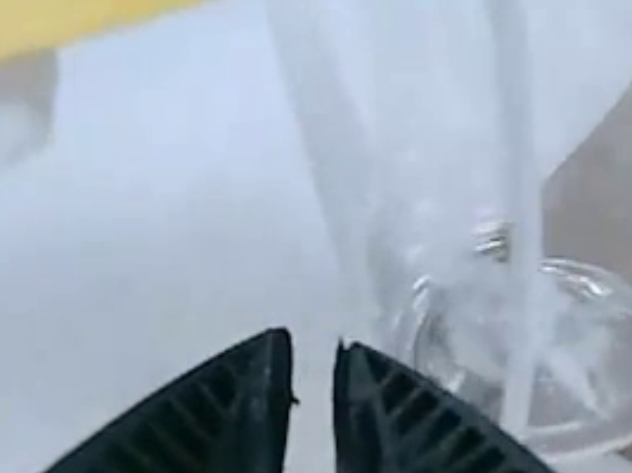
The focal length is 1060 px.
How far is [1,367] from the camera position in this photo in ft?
0.995

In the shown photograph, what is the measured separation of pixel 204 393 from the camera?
0.122 metres

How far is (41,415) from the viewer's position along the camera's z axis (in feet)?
0.942

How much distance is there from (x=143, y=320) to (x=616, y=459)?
0.135 meters

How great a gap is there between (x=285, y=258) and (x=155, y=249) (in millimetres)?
43

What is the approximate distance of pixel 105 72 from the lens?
41.9cm

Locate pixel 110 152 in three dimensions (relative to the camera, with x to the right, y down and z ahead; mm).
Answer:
(-72, -29, 374)

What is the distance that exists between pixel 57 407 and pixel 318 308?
0.074m

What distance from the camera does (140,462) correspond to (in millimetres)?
108

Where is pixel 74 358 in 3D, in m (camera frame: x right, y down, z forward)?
(-0.067, 0.034, 0.301)

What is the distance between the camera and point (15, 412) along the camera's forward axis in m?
0.289

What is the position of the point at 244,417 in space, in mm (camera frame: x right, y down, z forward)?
(-8, 21, 123)

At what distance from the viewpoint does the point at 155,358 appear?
11.61 inches

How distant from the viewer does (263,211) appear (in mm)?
334

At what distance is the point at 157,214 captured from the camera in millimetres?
343
